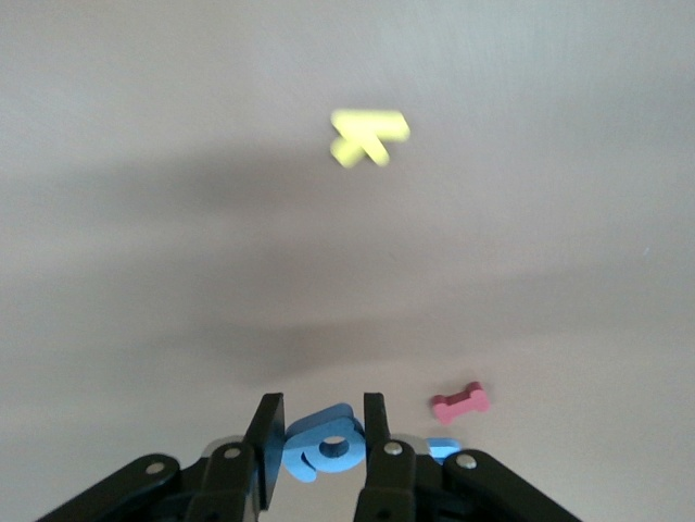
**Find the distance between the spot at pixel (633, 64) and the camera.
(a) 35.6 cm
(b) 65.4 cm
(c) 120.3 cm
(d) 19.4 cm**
d

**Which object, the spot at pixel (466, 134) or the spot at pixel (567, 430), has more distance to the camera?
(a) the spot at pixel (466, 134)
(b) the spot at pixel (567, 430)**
b

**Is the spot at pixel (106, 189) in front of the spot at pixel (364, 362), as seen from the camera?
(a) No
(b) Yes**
b

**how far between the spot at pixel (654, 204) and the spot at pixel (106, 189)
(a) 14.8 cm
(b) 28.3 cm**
b

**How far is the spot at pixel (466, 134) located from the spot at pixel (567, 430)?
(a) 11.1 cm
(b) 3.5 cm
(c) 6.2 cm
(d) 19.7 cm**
d

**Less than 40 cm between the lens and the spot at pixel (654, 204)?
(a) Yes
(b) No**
a

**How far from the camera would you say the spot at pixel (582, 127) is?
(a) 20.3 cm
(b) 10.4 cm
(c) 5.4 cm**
a

